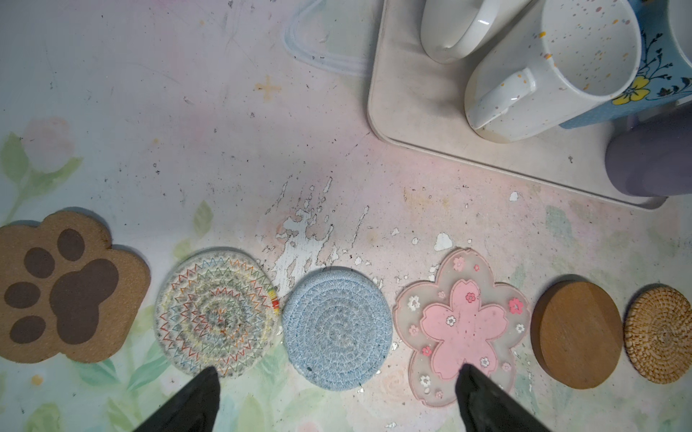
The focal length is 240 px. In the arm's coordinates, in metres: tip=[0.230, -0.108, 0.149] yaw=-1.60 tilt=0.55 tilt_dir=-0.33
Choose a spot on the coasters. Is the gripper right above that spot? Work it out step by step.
Coasters: at (337, 328)
Spot straight below the gripper: (309, 300)
Offset right in the image ≈ 0.027 m
Offset up in the image ≈ -0.025 m
Image right, in the arm's axes = (cos(yaw), sin(yaw)) = (cos(-1.60), sin(-1.60)) = (-0.029, -1.000)
Image up, in the arm's axes = (-sin(yaw), cos(yaw)) = (1.000, -0.029)
Move = offset right × image right + offset up × image up = 0.027 × (-0.029, -1.000) + (-0.025) × (1.000, -0.029) = (-0.026, -0.026) m
Target = tip + move = (0.230, -0.108) + (-0.026, -0.026) = (0.204, -0.134) m
Distance to move = √((-0.026)² + (-0.026)²) = 0.037 m
Lined up (within 0.02 m)? 0.037 ≥ 0.02, so no
